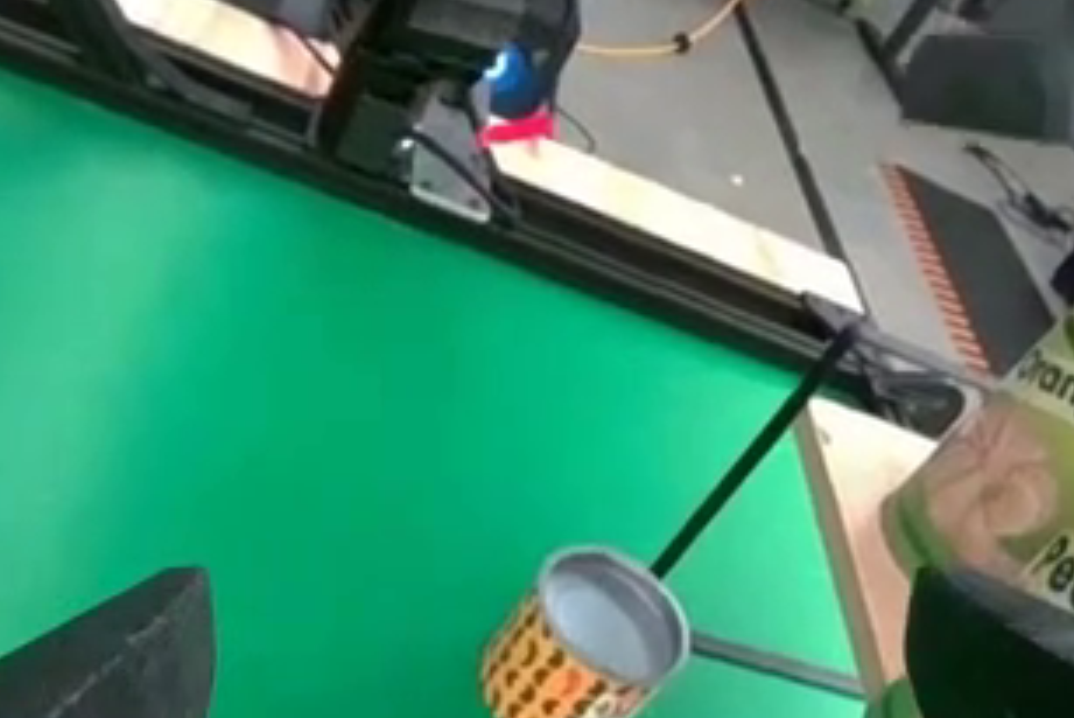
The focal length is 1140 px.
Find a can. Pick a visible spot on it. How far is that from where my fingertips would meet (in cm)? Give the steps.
Where the fingertips would meet: at (586, 630), depth ~ 10.9 cm
Can: at (585, 649), depth ~ 42.2 cm
Forward = object depth - fingertip depth = 42.2 - 10.9 = 31.3 cm
Right of the fingertips ~ 3.0 cm
Down from the fingertips ~ 6.0 cm
Total distance = sqrt(forward**2 + right**2 + down**2) = sqrt(31.3**2 + 3.0**2 + 6.0**2) = 32.0 cm
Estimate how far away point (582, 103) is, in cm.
301.2
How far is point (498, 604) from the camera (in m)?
0.497
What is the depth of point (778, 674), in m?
0.534
